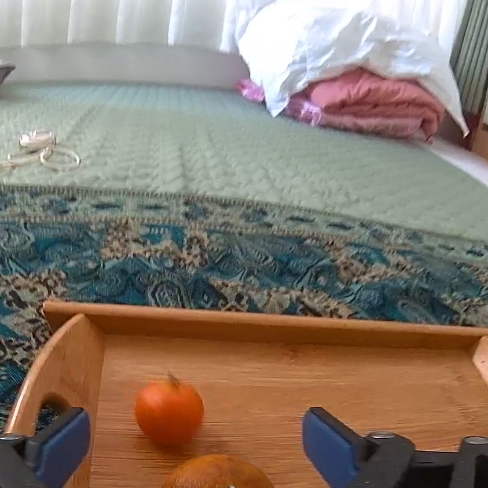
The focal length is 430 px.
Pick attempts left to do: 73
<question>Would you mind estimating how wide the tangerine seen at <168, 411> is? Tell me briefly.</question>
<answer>roughly 3.7 cm</answer>
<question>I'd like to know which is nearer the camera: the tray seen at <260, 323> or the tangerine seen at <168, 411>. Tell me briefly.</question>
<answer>Closer: the tangerine</answer>
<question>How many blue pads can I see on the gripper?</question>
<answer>There are two blue pads on the gripper.</answer>
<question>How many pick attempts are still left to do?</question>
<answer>There are 73 pick attempts left to do.</answer>
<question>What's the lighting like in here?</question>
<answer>Bright, with daylight coming through the curtains.</answer>
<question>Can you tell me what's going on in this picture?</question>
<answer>A gripper with blue pads reaches over a wooden tray holding orange fruit, with a green quilted surface, a patterned cloth and some folded bedding behind it.</answer>
